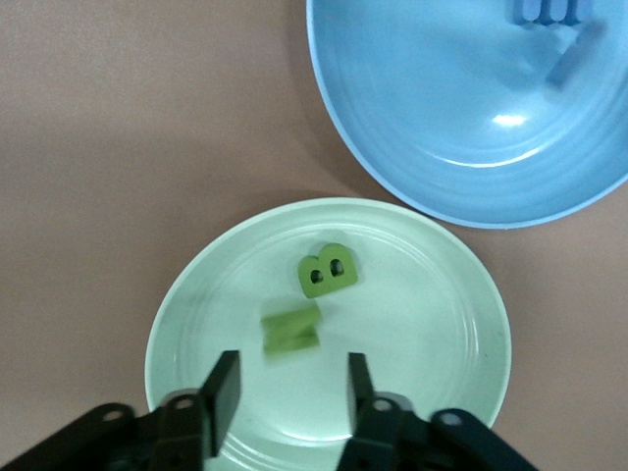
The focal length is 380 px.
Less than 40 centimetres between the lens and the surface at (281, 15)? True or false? True
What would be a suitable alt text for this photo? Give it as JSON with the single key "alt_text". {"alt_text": "A black two-fingered gripper over a pale green plate holding small green pieces, with a blue plate nearby on a brownish surface"}
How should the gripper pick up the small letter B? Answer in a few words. Grip gently by its outer edges
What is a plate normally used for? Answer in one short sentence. A plate is normally used for holding and serving food.
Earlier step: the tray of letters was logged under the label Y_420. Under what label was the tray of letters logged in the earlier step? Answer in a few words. Y_420
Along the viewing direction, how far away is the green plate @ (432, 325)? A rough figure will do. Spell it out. Twenty-two centimetres
